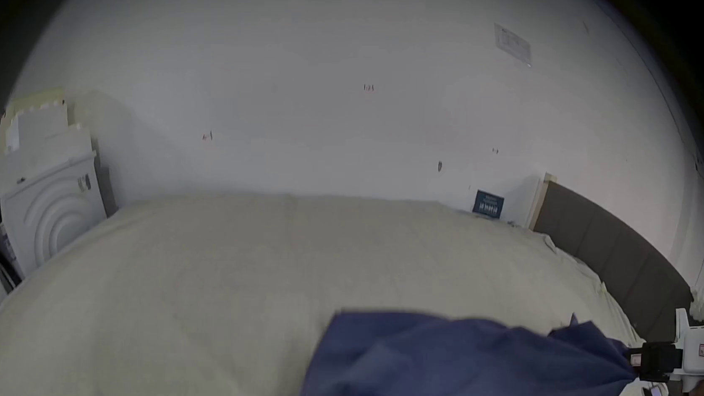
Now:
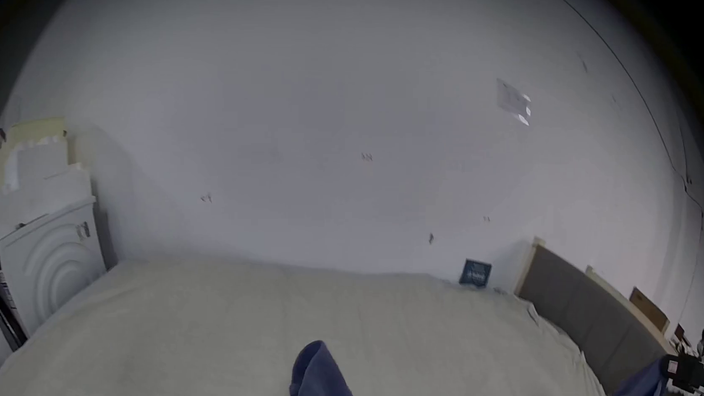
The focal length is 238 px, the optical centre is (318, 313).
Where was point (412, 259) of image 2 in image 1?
[421, 187]
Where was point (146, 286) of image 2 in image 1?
[147, 217]
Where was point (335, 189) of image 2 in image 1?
[337, 116]
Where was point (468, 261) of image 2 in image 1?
[480, 193]
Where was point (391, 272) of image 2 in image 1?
[400, 199]
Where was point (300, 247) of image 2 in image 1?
[304, 175]
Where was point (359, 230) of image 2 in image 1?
[364, 156]
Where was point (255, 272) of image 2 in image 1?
[258, 197]
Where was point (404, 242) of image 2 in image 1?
[412, 169]
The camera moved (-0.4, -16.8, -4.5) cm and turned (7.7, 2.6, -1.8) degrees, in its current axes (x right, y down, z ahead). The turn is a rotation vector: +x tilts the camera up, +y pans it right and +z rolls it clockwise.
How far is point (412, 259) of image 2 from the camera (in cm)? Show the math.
Same point in image 1: (421, 187)
Lens distortion: too large to triangulate
Estimated depth ≈ 101.3 cm
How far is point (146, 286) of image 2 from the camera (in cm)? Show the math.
Same point in image 1: (147, 217)
Lens distortion: too large to triangulate
Estimated depth ≈ 69.7 cm
